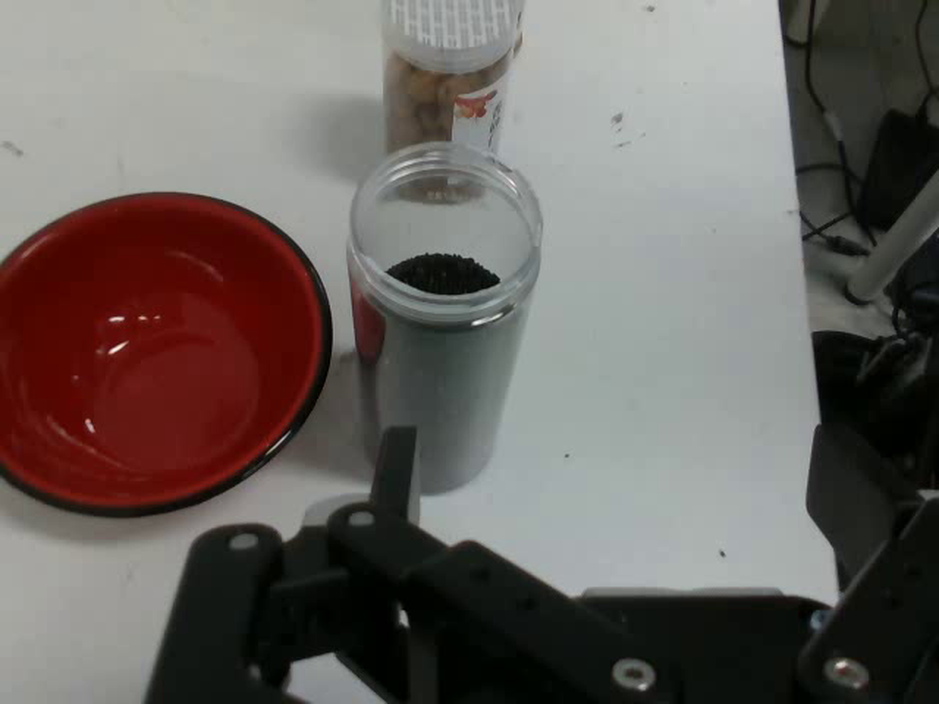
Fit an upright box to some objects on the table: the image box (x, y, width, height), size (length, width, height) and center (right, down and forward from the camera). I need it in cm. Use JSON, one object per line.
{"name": "clear plastic jar", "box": [348, 142, 193, 351], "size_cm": [6.2, 5.9, 17.8], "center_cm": [-1.3, 0.2, 35.7]}

